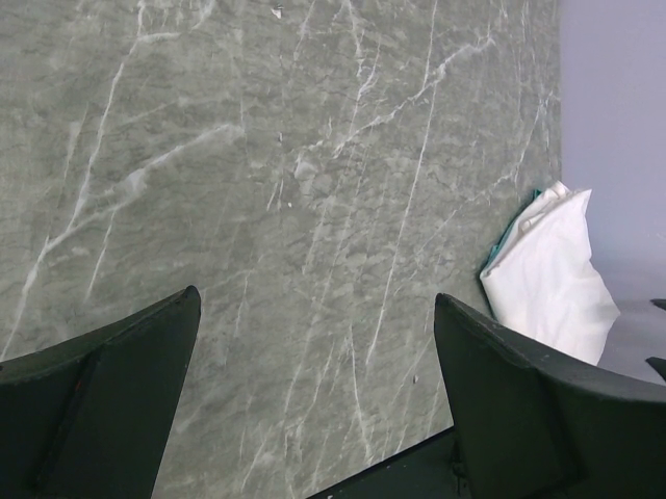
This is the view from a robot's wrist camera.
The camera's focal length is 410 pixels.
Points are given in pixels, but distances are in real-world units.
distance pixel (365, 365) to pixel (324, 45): 0.303 m
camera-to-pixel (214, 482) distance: 0.298 m
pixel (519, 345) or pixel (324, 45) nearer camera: Pixel (519, 345)
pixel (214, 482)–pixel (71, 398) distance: 0.265 m
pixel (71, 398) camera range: 0.077 m
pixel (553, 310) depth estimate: 0.577 m
